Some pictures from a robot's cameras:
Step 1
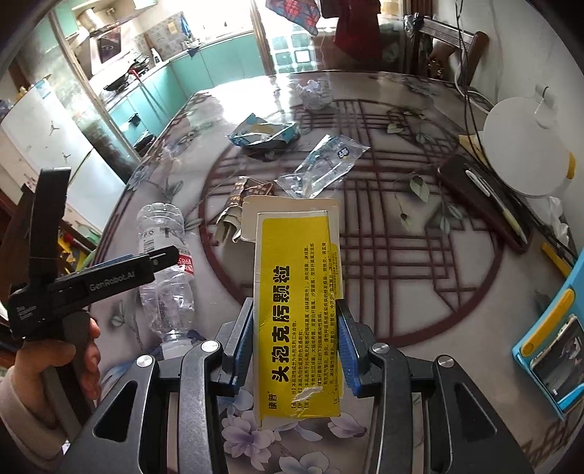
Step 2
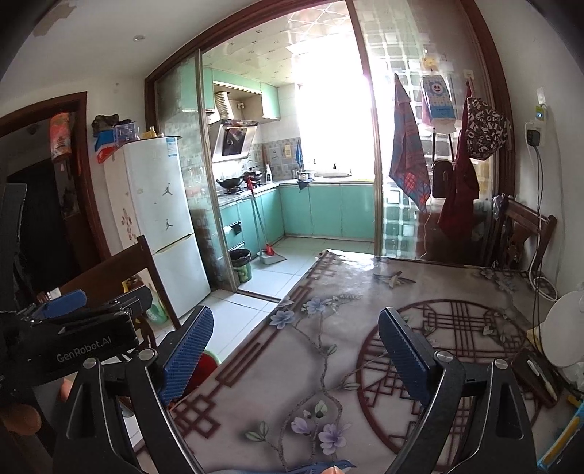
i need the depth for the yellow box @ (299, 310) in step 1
about 102 millimetres
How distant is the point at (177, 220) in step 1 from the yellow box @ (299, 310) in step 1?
about 191 millimetres
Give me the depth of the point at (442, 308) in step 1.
about 176 millimetres
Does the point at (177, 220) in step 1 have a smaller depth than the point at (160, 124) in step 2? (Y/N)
Y
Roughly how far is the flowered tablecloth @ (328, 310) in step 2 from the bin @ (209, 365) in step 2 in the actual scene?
about 354 millimetres
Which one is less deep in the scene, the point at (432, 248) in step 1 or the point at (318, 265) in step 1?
the point at (318, 265) in step 1
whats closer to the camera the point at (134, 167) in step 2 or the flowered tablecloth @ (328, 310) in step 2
the flowered tablecloth @ (328, 310) in step 2
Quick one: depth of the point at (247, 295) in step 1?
about 218 millimetres
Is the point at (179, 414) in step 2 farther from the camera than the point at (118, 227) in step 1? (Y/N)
N
